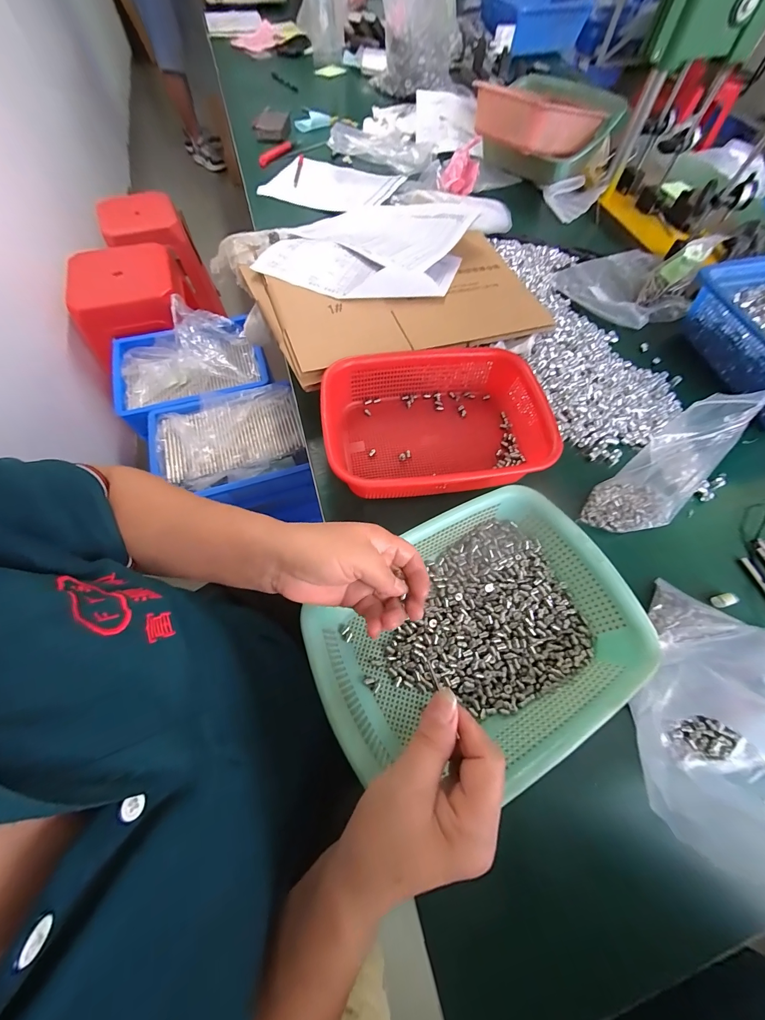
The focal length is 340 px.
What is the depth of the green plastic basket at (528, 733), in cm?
33.8
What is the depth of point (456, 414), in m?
0.432
